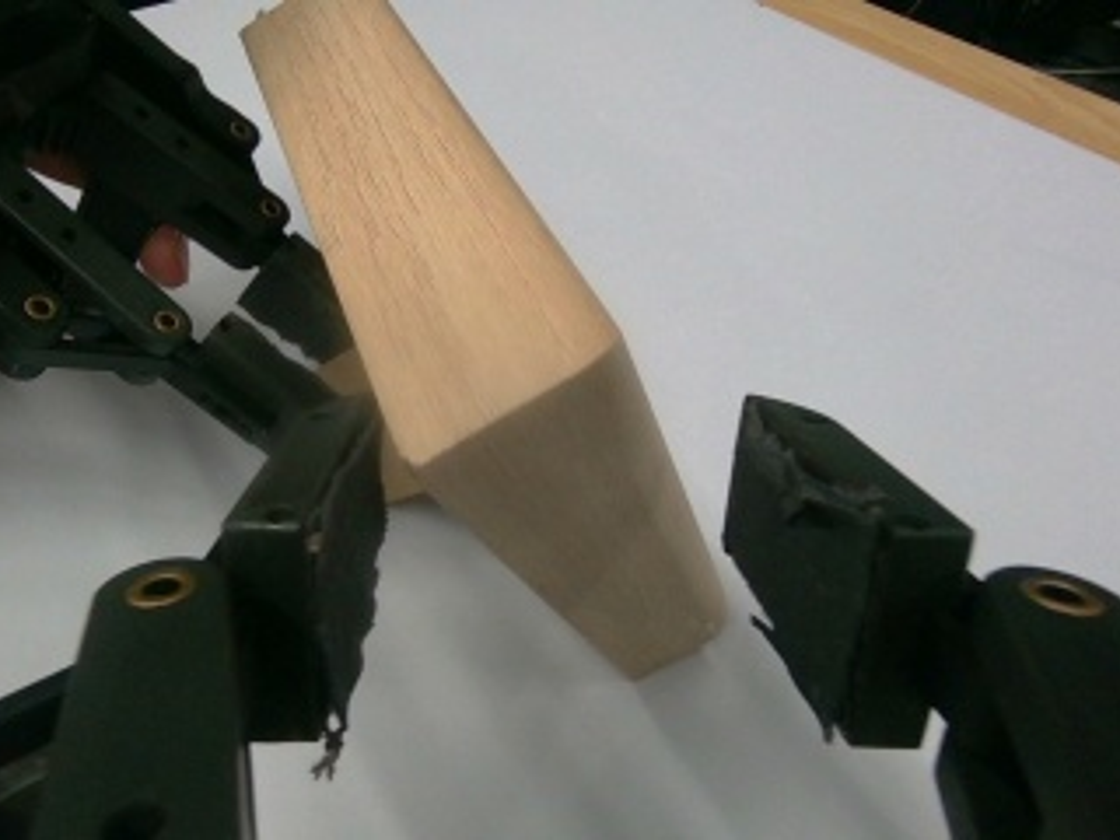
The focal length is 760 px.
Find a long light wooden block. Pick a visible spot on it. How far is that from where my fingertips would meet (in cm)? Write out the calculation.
Where the fingertips would meet: at (541, 463), depth ≈ 11.2 cm
Long light wooden block: at (526, 435), depth ≈ 9.0 cm
Ahead = object depth − fingertip depth = 9.0 − 11.2 = -2.2 cm
Right of the fingertips ≈ -0.4 cm
Down from the fingertips ≈ -0.5 cm
Total distance = √(ahead² + right² + down²) = √((-2.2)² + (-0.4)² + (-0.5)²) = 2.3 cm
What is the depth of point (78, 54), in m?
0.159
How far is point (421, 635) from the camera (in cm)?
19.1
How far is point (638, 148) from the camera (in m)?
0.329
